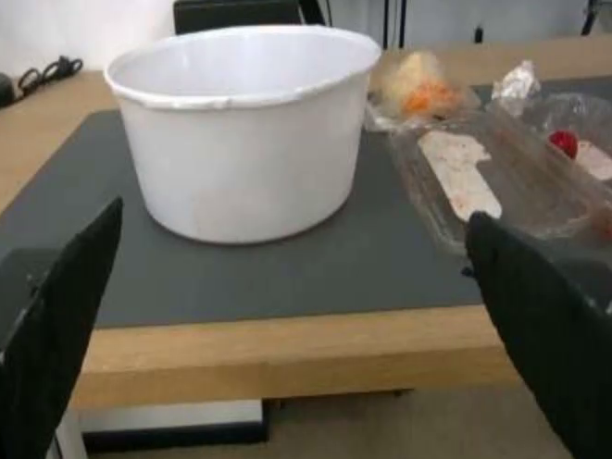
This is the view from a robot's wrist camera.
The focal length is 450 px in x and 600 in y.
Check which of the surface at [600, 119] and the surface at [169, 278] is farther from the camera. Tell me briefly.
The surface at [600, 119] is the more distant one.
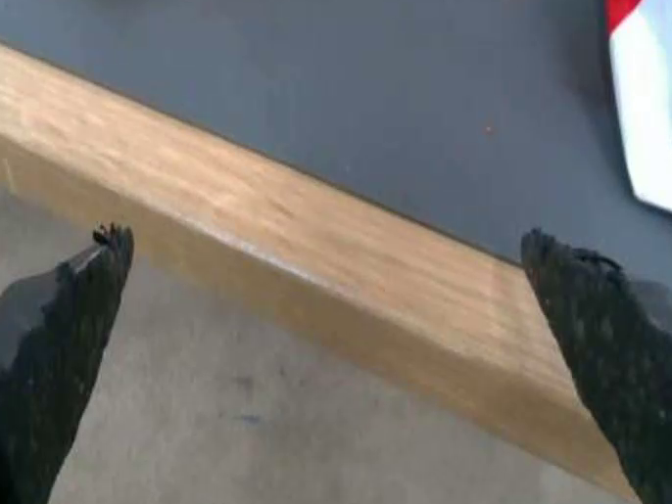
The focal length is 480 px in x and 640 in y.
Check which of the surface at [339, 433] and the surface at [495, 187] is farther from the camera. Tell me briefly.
The surface at [339, 433] is the more distant one.
